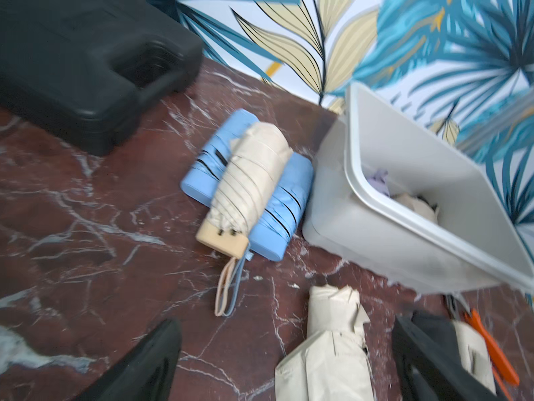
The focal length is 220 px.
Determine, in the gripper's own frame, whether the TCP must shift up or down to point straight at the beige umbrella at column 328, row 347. down
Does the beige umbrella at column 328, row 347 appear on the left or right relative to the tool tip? right
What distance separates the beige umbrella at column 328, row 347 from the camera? 232 mm
